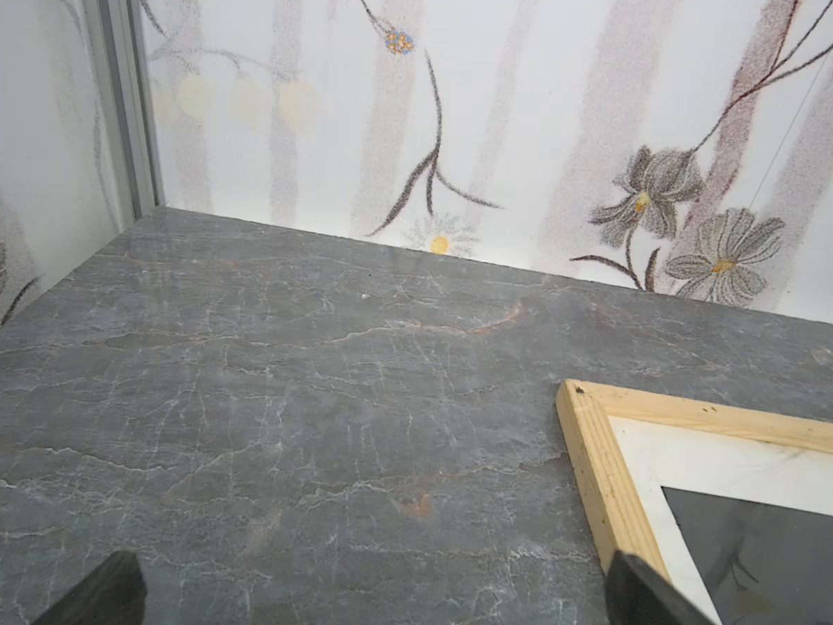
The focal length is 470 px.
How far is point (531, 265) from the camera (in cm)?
49.7
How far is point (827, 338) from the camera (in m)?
0.428
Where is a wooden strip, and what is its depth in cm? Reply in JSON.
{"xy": [618, 522], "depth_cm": 22.5}
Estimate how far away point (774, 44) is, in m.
0.386
